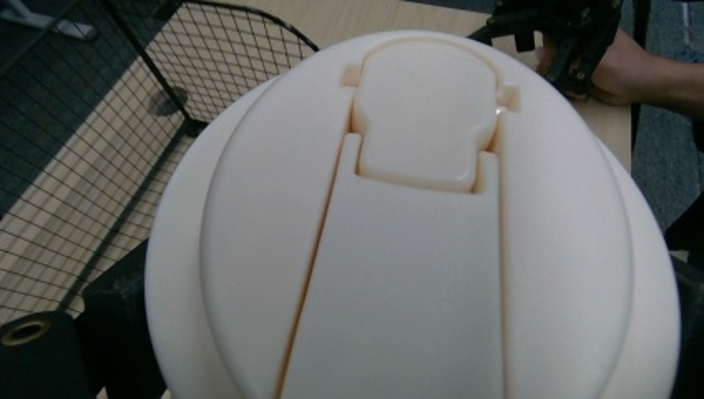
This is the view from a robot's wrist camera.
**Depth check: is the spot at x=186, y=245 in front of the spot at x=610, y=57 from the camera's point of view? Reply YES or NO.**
YES

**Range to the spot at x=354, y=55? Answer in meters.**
Maybe 0.081 m.

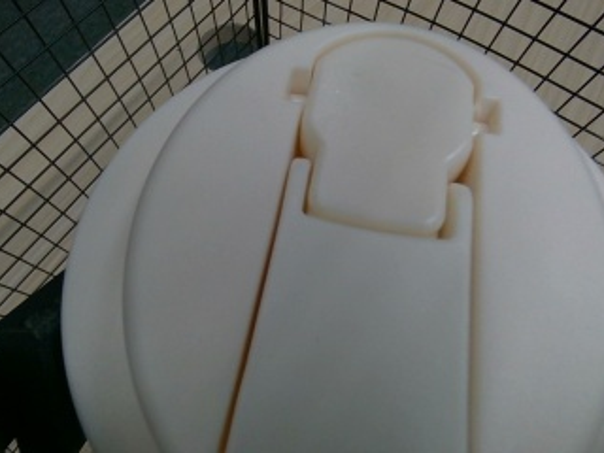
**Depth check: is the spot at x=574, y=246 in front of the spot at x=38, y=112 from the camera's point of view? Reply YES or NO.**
YES

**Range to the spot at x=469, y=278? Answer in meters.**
Maybe 0.058 m.

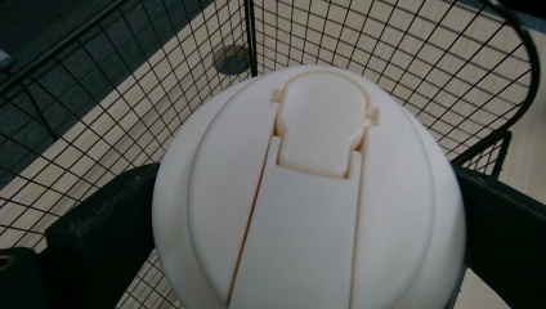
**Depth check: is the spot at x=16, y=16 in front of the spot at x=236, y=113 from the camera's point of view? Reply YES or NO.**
NO

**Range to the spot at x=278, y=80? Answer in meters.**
Maybe 0.075 m.

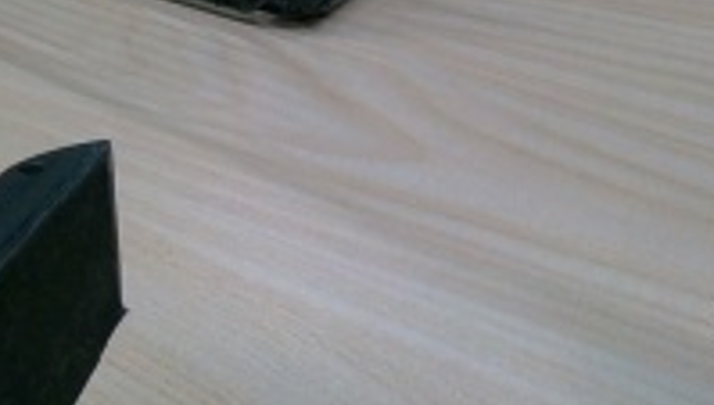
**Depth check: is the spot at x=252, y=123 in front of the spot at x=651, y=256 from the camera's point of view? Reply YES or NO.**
NO

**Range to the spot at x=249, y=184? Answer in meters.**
Maybe 0.196 m.

